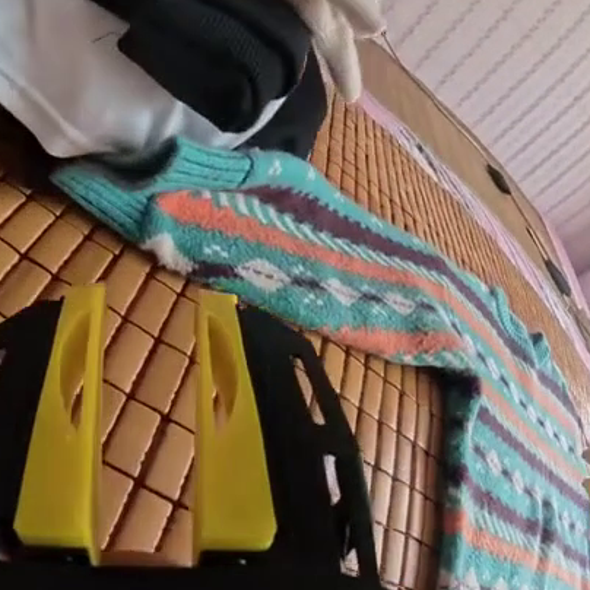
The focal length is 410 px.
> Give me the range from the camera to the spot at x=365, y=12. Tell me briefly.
Estimated at 19.4cm.
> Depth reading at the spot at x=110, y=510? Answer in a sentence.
The camera is 18.0cm from the spot at x=110, y=510.
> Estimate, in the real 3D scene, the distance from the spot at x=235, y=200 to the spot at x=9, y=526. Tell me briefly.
Somewhere around 31.6cm.
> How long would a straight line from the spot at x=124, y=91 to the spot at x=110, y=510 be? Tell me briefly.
Best guess: 22.3cm.
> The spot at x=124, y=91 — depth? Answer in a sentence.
It's roughly 18.9cm from the lens.
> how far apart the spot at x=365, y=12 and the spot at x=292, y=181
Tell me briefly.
roughly 16.2cm
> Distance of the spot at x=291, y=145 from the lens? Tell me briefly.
Approximately 33.0cm.
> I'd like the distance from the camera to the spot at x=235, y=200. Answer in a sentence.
That's 34.3cm.
